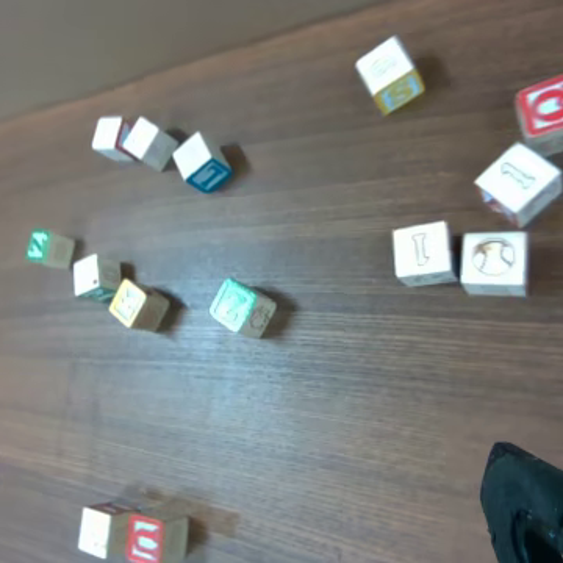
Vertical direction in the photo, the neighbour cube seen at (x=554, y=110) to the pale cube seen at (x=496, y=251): down.
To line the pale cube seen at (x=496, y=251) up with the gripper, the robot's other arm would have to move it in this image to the left.
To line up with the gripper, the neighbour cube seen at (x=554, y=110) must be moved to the left in this image.
